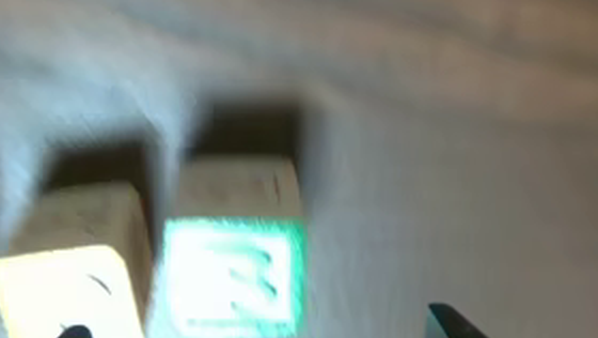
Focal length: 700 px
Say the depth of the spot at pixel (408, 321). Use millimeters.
202 millimeters.
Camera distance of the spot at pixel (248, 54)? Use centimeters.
I'd say 16.3 centimeters.
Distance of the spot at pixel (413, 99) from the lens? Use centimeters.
I'd say 17.2 centimeters.
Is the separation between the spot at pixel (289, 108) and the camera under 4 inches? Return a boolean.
False
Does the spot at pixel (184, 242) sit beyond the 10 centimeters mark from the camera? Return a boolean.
True
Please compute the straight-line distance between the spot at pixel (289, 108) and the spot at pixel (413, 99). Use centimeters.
It's about 3.0 centimeters.
